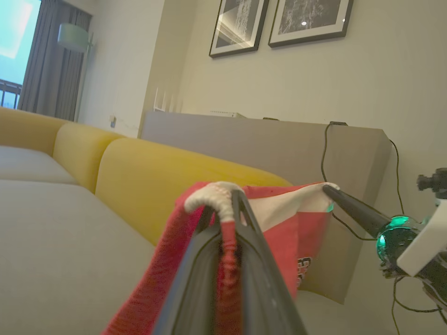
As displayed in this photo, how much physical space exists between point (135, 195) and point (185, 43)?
1.422m

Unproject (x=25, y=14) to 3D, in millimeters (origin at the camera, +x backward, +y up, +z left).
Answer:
(-2740, 1885, 2438)

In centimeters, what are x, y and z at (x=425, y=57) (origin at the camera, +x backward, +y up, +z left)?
(-81.7, 41.0, -75.2)

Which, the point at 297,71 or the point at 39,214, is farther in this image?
the point at 297,71

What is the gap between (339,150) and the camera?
76.5cm

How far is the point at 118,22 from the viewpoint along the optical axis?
2377 mm

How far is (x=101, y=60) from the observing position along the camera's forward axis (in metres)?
2.561

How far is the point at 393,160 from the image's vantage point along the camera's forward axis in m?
0.853

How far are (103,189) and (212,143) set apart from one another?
2.146 ft

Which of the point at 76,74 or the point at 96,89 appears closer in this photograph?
the point at 96,89

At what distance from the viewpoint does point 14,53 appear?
2.739 meters

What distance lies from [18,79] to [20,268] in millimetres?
3422

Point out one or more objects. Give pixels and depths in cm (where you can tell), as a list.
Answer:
- garment (295, 224)
- grey cabinet (281, 144): 91.6 cm

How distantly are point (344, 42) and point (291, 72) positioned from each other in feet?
0.879

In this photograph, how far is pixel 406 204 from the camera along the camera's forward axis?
0.805 meters

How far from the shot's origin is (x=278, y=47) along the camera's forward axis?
1273 millimetres

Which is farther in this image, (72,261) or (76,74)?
(76,74)

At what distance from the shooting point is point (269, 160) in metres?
0.940
